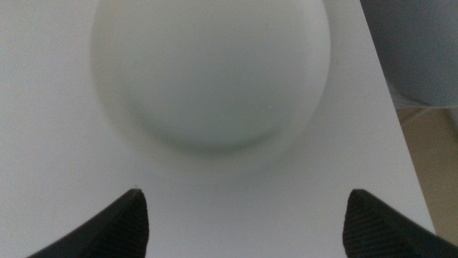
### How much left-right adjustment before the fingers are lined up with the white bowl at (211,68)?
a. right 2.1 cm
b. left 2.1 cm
b

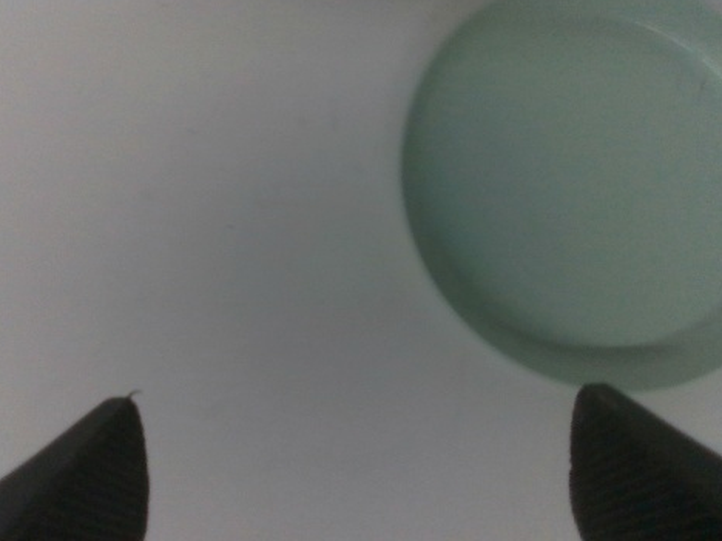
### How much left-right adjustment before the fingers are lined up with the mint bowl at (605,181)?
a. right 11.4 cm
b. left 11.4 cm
a

